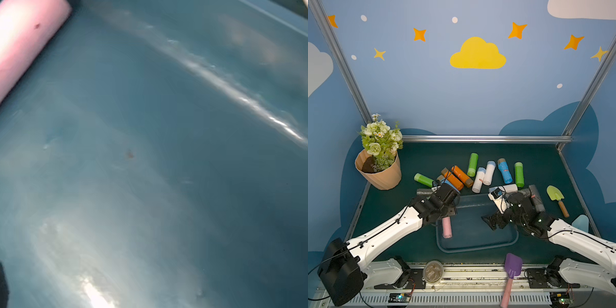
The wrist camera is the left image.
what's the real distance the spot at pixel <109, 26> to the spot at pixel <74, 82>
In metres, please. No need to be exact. 0.05 m
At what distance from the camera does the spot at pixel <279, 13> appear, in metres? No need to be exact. 0.16 m
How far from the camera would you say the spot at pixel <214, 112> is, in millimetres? 225 mm
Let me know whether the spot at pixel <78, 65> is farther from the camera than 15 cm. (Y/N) Y
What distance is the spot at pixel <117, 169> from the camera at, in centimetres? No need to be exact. 23 cm
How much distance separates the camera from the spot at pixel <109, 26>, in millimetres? 254 mm
